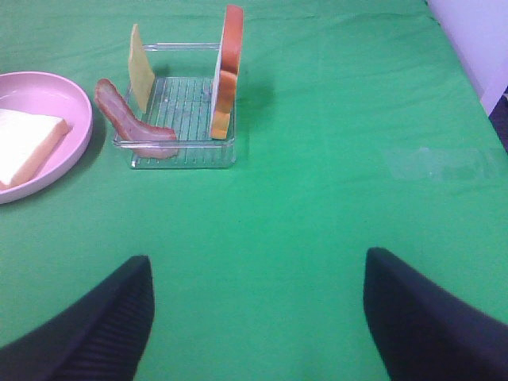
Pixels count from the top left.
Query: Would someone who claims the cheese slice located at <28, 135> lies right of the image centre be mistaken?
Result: yes
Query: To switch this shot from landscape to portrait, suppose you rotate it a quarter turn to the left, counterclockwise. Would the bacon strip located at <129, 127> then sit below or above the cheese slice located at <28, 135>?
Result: above
